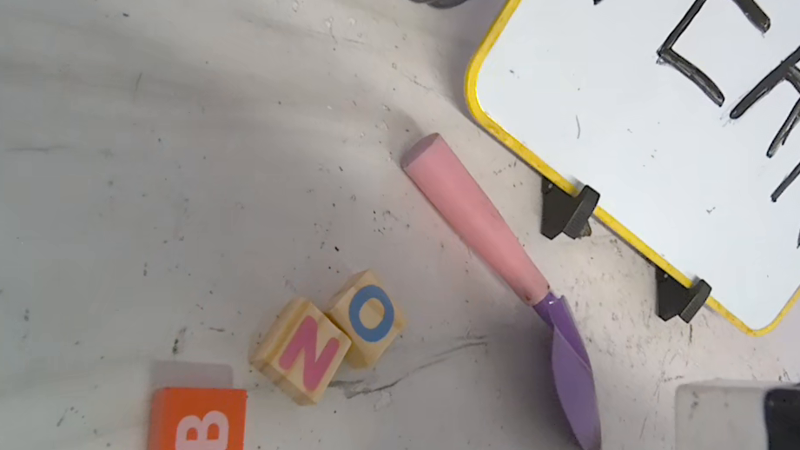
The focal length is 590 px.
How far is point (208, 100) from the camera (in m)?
0.25
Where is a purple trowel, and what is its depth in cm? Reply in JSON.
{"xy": [434, 167], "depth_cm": 29.9}
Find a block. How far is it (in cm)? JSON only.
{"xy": [301, 351], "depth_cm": 23.6}
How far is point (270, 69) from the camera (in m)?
0.27
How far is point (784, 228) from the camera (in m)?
0.45
